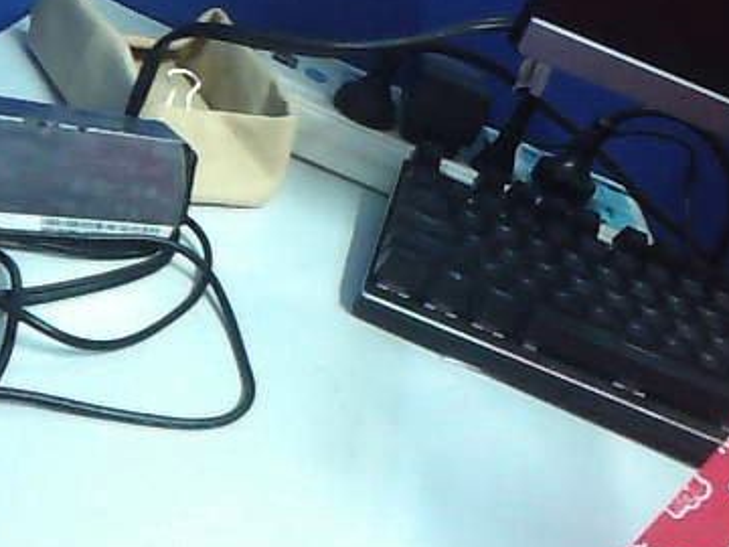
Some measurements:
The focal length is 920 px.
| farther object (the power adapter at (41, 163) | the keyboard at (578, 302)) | The keyboard. |
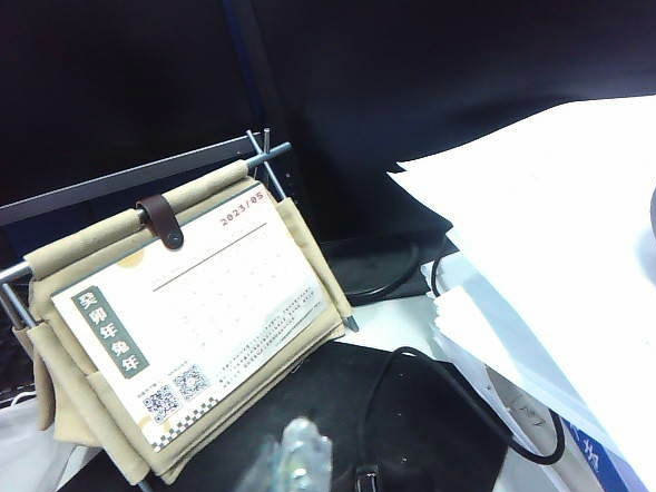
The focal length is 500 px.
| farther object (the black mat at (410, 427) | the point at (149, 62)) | The point at (149, 62). |
